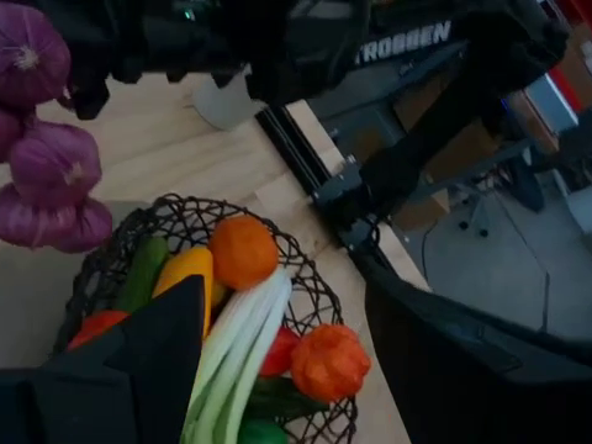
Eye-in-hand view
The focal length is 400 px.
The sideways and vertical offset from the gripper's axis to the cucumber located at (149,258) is 0.11 meters to the left and 0.11 meters down.
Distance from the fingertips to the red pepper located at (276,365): 0.33 meters.
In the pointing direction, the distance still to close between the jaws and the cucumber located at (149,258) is 0.26 meters.
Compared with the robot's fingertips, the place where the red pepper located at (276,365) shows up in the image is lower.
